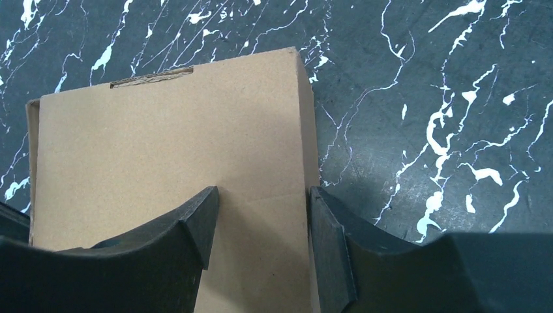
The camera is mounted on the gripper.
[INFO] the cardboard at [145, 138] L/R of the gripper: left
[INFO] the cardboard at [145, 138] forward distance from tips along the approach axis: 4 cm
